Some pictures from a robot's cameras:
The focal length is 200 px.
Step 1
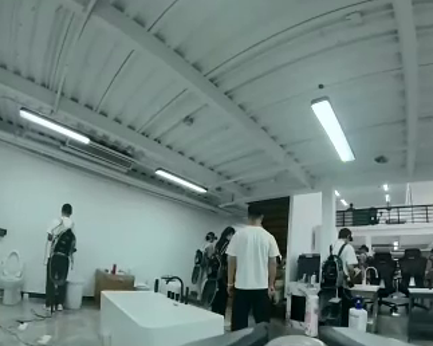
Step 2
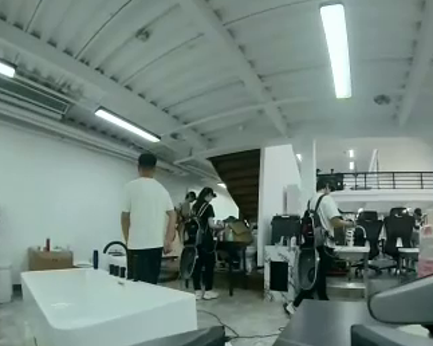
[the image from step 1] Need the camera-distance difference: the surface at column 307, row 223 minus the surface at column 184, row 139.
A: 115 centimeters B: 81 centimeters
B: 81 centimeters

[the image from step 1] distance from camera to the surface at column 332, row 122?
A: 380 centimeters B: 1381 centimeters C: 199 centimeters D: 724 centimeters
C: 199 centimeters

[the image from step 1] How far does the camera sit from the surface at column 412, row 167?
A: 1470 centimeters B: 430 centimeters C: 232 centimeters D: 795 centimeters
C: 232 centimeters

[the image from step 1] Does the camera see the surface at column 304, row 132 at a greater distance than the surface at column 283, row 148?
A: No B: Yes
A: No

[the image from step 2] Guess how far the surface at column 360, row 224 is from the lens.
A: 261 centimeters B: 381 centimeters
A: 261 centimeters

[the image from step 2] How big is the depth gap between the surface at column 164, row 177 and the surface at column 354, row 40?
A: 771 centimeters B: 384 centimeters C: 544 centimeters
B: 384 centimeters

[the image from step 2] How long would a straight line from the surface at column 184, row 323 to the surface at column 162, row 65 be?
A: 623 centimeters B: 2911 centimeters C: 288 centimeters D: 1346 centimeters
C: 288 centimeters

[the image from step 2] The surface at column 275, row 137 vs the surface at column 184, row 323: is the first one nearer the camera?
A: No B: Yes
A: No

